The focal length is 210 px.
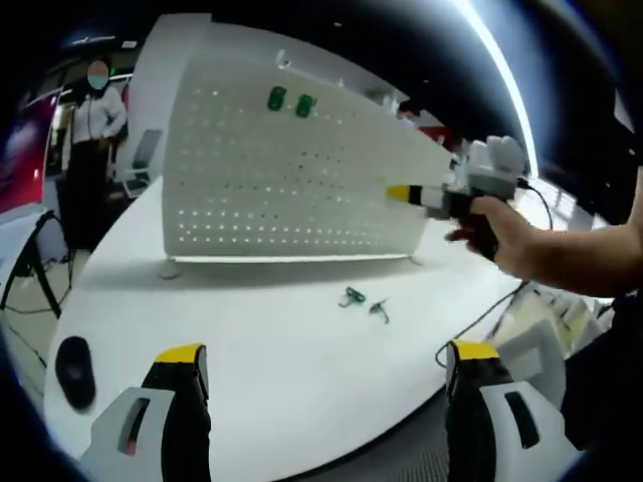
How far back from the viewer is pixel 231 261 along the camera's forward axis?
0.404m

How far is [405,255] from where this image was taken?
682mm

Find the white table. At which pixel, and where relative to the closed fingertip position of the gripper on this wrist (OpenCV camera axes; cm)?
(261, 351), offset (-8.0, 8.8, 12.3)

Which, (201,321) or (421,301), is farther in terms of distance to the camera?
(421,301)

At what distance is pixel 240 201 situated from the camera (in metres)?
0.352

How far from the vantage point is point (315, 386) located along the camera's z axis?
0.221 metres

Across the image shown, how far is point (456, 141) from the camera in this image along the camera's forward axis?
3465 mm

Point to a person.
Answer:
[92,115]

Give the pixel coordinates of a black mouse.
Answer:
(72, 370)

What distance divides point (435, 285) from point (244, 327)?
1.688 feet

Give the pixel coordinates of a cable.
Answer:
(482,316)

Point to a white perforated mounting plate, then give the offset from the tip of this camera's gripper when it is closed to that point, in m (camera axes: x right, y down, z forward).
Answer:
(281, 181), offset (-0.075, -0.168, 0.245)

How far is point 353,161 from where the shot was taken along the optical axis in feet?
1.357

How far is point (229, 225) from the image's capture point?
364 millimetres

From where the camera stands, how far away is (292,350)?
26.4 centimetres

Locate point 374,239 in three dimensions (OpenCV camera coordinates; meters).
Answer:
(0.133, -0.018, 0.564)

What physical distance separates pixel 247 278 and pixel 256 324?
11.3cm

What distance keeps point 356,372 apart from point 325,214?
0.312 metres

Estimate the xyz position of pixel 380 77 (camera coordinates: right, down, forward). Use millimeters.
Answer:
(889, -2699, 2555)

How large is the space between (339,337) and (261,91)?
41.1cm

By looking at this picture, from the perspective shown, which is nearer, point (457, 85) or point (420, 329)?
point (420, 329)

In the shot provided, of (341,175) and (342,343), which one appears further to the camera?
(341,175)
